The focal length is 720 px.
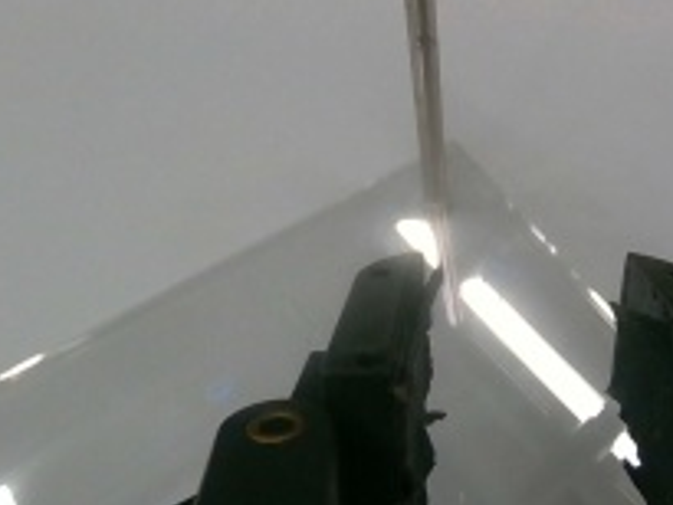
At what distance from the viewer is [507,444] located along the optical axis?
5.88 inches

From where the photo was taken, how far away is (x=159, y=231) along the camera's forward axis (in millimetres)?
203

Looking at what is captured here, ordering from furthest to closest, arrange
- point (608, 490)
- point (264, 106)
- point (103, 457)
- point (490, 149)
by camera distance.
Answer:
point (264, 106) > point (490, 149) > point (103, 457) > point (608, 490)

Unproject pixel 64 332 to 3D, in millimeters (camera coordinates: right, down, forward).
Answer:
(-66, 20, 189)

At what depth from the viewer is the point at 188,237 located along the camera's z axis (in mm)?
200

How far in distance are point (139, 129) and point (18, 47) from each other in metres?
0.067

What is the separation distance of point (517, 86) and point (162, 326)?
12.2 cm

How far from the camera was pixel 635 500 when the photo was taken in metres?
0.137

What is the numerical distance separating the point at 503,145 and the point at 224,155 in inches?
3.18

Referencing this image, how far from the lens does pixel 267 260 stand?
0.191 metres

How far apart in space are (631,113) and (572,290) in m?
0.064

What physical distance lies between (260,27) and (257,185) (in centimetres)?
7.0

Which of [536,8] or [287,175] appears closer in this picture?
[287,175]

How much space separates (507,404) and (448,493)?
0.078 feet

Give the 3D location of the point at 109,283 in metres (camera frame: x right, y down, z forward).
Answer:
(-0.057, 0.008, 0.195)

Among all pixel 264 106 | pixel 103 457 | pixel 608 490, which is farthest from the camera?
pixel 264 106

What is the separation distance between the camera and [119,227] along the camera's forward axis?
0.678ft

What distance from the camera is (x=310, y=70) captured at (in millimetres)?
232

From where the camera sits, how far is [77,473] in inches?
6.53

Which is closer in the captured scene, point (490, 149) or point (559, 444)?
point (559, 444)

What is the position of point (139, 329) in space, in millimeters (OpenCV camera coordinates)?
(-48, 19, 185)

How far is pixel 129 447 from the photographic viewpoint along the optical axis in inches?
6.56
